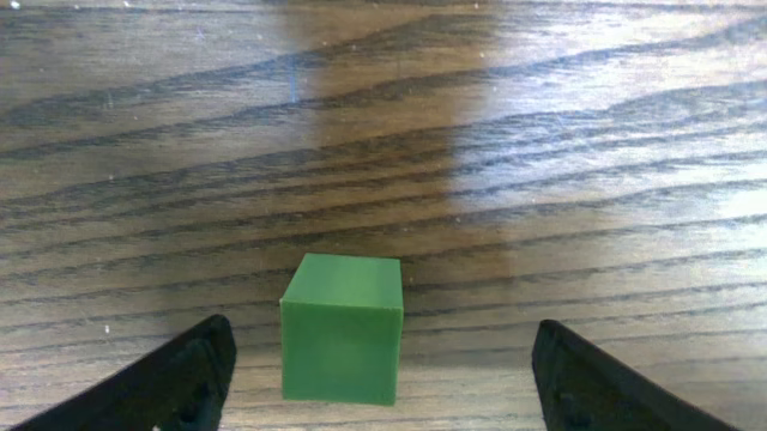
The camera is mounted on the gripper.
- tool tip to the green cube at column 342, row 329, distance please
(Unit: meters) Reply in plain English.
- Straight-line range from the fingertips to the green cube at column 342, row 329: 0.020 meters.
